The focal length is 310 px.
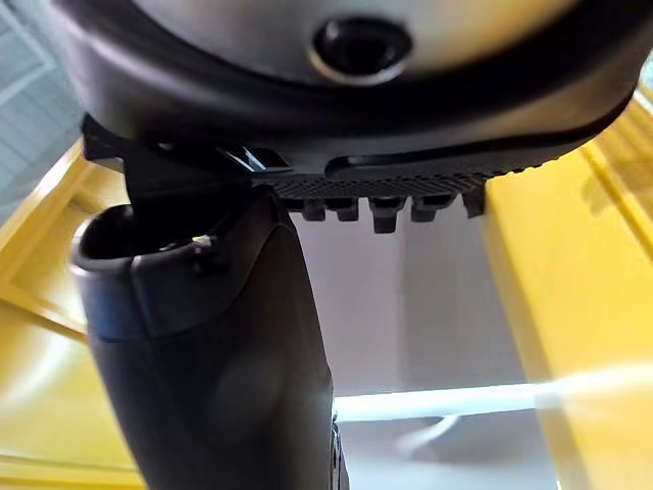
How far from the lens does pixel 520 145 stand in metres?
0.062

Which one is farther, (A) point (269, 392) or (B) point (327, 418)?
(B) point (327, 418)

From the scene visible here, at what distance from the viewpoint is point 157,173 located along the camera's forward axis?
2.56 inches

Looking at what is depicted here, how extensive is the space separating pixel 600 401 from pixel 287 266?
0.247 metres

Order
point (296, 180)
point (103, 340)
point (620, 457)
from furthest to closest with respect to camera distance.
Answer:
point (620, 457) → point (296, 180) → point (103, 340)

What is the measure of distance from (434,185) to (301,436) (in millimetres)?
70

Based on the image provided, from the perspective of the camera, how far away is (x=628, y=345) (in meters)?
0.173

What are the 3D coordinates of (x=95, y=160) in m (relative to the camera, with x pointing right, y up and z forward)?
(-0.050, 0.019, 0.065)

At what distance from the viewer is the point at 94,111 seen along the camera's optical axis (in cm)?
5.9

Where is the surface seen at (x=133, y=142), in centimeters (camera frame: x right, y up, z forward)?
(-4.1, 2.2, 6.4)

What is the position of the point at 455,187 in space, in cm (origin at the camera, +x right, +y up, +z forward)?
(3.3, 1.7, 8.3)

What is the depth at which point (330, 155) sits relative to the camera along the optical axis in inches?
2.48

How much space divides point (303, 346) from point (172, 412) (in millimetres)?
30

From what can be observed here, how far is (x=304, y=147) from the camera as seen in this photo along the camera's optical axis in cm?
5.9

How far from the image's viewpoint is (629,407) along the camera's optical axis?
175mm

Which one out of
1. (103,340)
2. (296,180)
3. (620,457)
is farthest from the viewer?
(620,457)

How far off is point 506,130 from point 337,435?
0.117 m

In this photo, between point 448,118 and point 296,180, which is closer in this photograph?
point 448,118

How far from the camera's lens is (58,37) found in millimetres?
48

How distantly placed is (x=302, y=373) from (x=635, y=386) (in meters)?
0.207

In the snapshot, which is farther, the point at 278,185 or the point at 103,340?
the point at 278,185

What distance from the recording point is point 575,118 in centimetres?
5.7

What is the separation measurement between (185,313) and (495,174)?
0.074m
